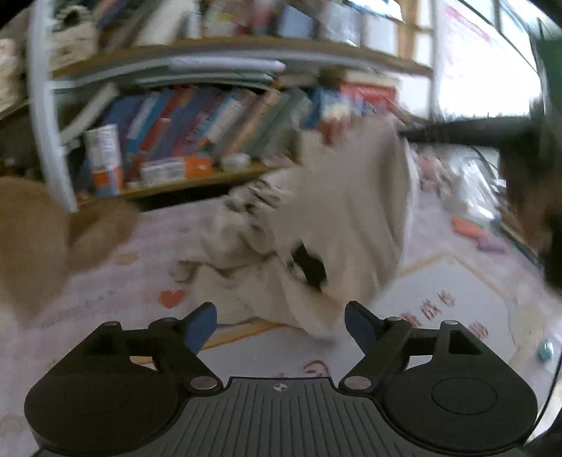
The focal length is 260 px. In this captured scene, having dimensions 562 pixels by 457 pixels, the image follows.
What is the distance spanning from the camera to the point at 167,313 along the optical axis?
27.7 cm

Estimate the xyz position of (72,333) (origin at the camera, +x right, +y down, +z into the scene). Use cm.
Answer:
(-25.4, 11.1, 22.9)

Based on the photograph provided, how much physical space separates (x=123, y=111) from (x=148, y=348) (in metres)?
0.558

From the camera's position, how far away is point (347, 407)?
0.050m

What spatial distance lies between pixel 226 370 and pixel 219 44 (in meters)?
0.518

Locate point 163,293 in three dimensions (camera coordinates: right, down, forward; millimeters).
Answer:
(-149, 63, 303)

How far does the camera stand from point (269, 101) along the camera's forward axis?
546 millimetres

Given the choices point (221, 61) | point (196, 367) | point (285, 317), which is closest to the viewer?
point (196, 367)

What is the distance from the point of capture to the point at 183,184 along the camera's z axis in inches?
19.91

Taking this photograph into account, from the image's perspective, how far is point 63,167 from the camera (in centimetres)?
37.3

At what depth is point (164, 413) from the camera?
0.147 ft

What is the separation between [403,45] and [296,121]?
0.396m

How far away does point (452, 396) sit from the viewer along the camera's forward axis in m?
0.046

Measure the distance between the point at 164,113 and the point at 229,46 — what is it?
19.7 cm

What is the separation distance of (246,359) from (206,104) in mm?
501

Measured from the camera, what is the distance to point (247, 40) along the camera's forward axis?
0.384m

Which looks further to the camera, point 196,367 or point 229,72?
point 229,72

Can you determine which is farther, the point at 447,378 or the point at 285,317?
the point at 285,317

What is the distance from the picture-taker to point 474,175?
501mm

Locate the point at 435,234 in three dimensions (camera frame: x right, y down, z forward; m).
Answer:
(0.301, -0.016, 0.452)

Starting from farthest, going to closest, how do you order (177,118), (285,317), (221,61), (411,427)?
(177,118) → (221,61) → (285,317) → (411,427)

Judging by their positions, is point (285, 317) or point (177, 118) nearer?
point (285, 317)

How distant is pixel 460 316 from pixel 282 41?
1.828ft
